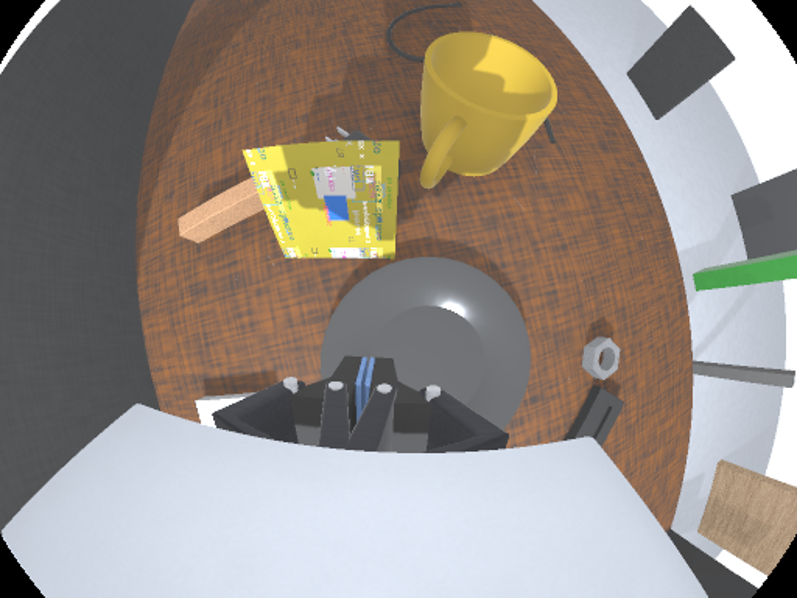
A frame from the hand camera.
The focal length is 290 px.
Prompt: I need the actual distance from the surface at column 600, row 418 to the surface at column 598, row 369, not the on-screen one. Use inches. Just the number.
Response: 2.1

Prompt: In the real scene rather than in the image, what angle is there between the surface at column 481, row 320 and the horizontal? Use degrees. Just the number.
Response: 25

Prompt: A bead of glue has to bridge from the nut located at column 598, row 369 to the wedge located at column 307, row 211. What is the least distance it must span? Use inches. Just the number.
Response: 7.2

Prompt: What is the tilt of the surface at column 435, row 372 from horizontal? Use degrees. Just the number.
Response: 0

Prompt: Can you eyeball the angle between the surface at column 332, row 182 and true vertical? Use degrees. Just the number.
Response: 26

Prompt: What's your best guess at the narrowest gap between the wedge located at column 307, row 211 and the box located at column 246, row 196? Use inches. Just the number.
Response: 0.5

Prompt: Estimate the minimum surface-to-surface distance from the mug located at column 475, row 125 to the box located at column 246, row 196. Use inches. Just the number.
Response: 4.6

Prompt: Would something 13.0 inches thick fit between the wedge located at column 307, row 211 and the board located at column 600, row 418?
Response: no

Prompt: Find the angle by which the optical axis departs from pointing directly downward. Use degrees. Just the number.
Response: 4

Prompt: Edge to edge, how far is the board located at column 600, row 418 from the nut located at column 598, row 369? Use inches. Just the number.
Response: 0.3

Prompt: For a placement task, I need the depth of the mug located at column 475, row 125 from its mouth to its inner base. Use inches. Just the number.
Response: 3.4

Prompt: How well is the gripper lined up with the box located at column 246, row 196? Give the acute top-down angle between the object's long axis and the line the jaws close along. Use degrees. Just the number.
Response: 23

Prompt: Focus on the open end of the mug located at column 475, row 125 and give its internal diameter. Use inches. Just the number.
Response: 3.3

